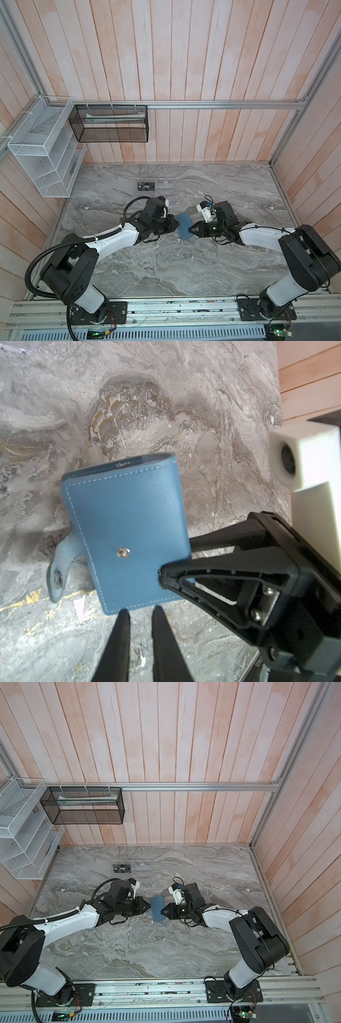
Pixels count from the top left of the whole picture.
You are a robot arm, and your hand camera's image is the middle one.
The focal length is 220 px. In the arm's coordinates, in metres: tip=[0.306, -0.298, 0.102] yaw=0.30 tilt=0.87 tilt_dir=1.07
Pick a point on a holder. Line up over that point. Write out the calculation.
Holder: pixel (128, 536)
Spot straight below the gripper: (68, 581)
Offset right in the picture ≈ 0.023 m
Offset up in the picture ≈ 0.030 m
Picture right, in the arm's axes = (cos(yaw), sin(yaw)) = (cos(0.30), sin(0.30)) = (0.955, 0.296)
Picture up, in the arm's axes = (-sin(yaw), cos(yaw)) = (-0.296, 0.955)
Move = offset right × picture right + offset up × picture up = 0.023 × (0.955, 0.296) + 0.030 × (-0.296, 0.955) = (0.013, 0.035) m
Target = tip + move = (0.306, -0.298) + (0.013, 0.035) = (0.319, -0.263) m
Length of the move = √(0.013² + 0.035²) = 0.037 m
Lined up before moving (within 0.02 m)? 0.037 ≥ 0.02, so no
